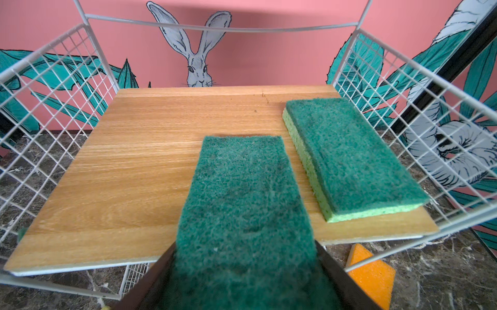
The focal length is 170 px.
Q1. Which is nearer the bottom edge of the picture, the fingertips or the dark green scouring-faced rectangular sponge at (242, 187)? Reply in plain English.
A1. The fingertips are closer to the bottom edge than the dark green scouring-faced rectangular sponge at (242, 187).

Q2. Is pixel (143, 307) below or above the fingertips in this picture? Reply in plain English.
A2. Pixel (143, 307) appears below the fingertips in the picture.

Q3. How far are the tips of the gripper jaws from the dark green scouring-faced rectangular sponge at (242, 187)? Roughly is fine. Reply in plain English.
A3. The gap is 3 cm.

